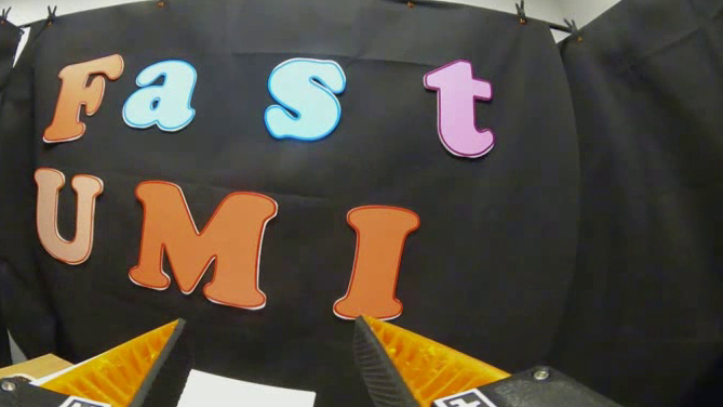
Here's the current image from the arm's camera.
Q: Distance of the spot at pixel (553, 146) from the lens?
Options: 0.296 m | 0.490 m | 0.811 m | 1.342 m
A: 0.811 m
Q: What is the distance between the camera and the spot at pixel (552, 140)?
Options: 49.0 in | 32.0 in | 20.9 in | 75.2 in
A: 32.0 in
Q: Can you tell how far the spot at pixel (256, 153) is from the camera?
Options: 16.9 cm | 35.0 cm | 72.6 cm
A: 72.6 cm
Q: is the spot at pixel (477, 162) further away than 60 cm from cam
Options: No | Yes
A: Yes
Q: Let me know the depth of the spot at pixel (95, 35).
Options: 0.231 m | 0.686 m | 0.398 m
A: 0.686 m
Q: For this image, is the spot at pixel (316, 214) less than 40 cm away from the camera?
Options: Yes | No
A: No
